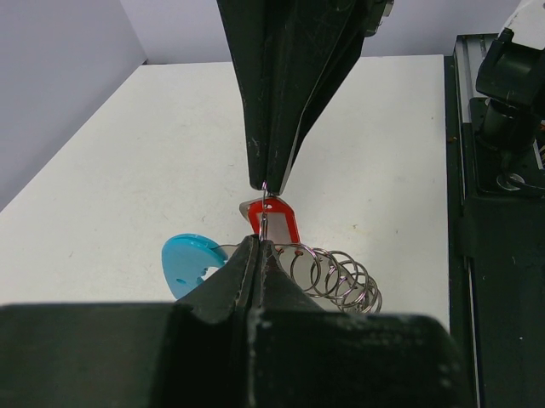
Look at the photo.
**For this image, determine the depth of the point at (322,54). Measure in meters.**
0.105

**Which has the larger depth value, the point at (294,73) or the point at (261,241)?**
point at (261,241)

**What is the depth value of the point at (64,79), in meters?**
0.680

